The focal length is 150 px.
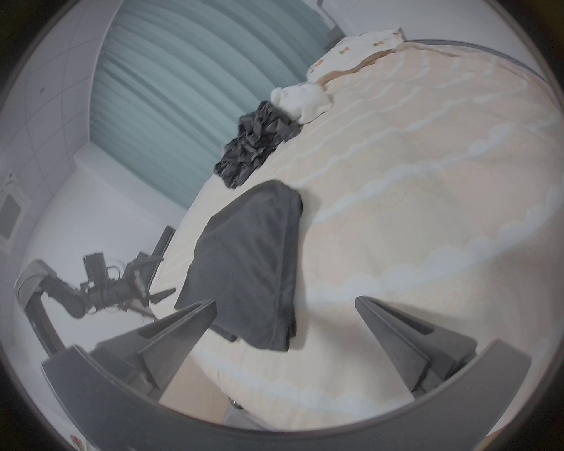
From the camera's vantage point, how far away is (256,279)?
0.140 metres

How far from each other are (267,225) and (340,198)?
8.1cm

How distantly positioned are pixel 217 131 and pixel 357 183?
1866 millimetres

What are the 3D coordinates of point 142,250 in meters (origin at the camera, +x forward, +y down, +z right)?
(2.095, 0.438, -2.481)

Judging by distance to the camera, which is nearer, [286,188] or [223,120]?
[286,188]

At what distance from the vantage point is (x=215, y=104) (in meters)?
1.222

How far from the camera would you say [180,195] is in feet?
7.804

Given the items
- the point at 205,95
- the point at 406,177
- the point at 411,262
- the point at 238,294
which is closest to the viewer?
the point at 411,262

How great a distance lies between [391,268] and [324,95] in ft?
1.342

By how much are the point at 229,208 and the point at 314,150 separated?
18.3 centimetres

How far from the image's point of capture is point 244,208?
220 millimetres

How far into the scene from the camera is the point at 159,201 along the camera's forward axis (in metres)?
2.286

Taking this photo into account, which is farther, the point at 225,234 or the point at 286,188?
the point at 225,234

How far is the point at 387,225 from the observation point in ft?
0.325

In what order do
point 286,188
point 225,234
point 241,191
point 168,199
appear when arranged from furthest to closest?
point 168,199
point 241,191
point 225,234
point 286,188

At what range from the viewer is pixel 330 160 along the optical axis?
0.191 m

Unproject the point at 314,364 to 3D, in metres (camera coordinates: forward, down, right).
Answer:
(0.081, 0.096, 0.023)

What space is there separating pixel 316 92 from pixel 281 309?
439 mm

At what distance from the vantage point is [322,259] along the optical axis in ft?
0.413

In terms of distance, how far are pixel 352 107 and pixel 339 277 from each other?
1.011ft

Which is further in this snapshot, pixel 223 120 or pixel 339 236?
pixel 223 120

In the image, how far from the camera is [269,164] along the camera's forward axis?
1.198 feet

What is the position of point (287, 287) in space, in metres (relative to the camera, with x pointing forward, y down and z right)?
(0.121, 0.051, 0.005)
